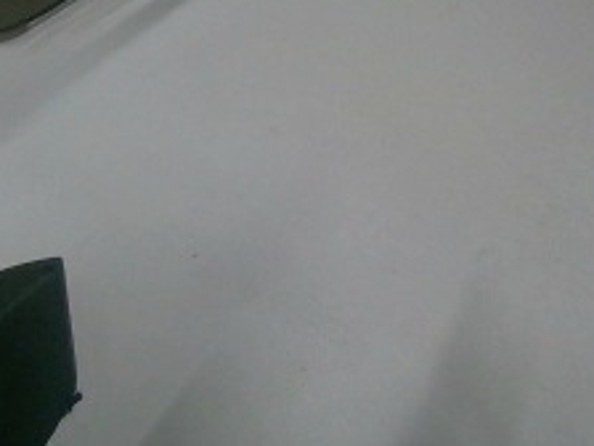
| distance from camera to pixel [412, 319] (cm) | 14 |
| shallower of pixel [507, 197] and pixel [534, 99] | pixel [507, 197] |
| distance from pixel [507, 197] to pixel [147, 65] (cm) | 12 |
| pixel [147, 65] camera distance (cm) | 19 |
